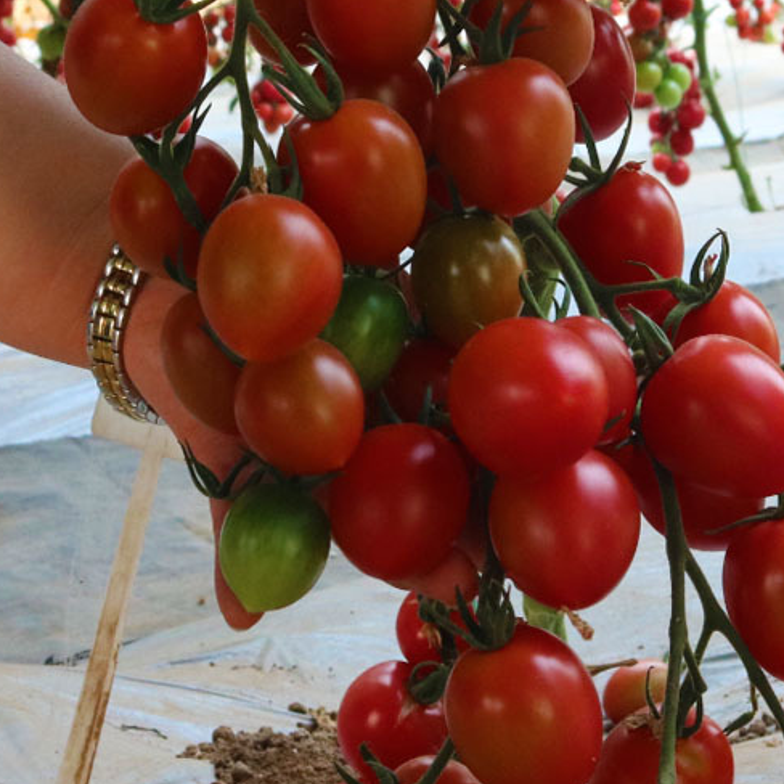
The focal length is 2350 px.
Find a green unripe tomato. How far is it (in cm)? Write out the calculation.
Position in the image: (273, 547)
Edge pixels: (256, 612), (289, 485)
Apparent size = sqrt((289 - 256)^2 + (612 - 485)^2) = 131 px
True size ≈ 3.4 cm
Distance = focal length * true size / apparent size = 2350 * 3.4 / 131 = 61.0 cm
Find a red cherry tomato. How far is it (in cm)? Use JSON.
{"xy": [526, 718], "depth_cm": 60.6}
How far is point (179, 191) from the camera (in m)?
0.601
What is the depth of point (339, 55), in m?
0.607
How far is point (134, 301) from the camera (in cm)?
73.2
